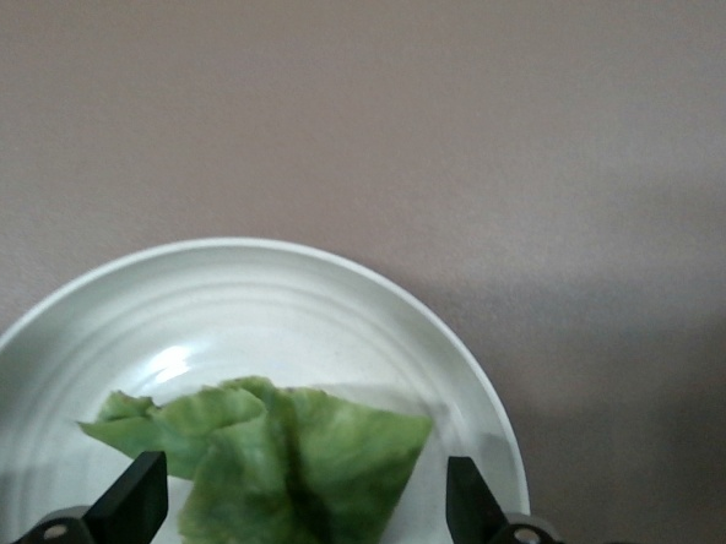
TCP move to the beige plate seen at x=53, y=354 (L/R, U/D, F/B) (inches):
left: 3.4; up: 1.7; back: 0.1
